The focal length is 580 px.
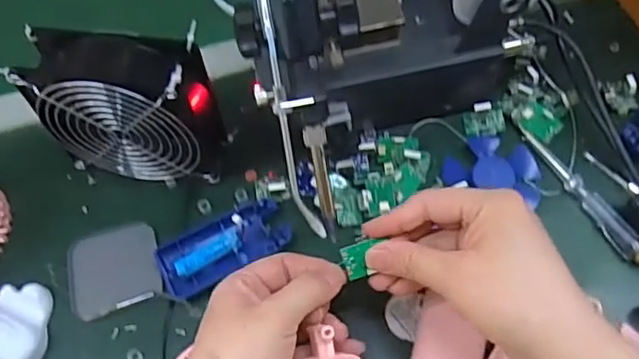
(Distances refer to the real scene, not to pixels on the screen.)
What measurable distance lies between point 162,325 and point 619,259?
1.071ft

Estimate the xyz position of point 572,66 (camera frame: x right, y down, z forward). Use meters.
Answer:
(0.202, -0.090, 0.464)

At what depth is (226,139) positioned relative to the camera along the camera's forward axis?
47.3 centimetres

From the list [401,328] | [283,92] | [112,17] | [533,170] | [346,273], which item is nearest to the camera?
[283,92]

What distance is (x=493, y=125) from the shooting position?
0.461 m

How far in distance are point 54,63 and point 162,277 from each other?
0.166m

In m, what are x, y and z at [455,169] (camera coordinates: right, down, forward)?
(0.104, -0.007, 0.443)

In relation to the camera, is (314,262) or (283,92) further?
(314,262)

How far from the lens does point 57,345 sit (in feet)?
1.328

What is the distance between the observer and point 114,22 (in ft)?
2.438

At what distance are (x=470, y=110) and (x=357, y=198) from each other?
11.8 cm

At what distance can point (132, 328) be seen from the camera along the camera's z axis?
16.11 inches

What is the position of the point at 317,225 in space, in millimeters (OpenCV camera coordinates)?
(-1, 26, 323)

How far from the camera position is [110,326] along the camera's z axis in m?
0.410

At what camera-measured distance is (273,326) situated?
308 millimetres

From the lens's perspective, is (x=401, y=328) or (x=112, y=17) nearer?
(x=401, y=328)

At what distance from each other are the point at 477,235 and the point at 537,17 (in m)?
0.249

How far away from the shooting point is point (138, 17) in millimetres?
744

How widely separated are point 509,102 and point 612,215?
11.8 centimetres

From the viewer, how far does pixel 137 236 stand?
1.440 feet

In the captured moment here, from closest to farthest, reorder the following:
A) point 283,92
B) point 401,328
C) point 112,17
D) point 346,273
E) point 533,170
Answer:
point 283,92
point 346,273
point 401,328
point 533,170
point 112,17

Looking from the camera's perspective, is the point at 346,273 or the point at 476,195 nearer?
the point at 476,195

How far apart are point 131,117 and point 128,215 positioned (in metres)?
0.091
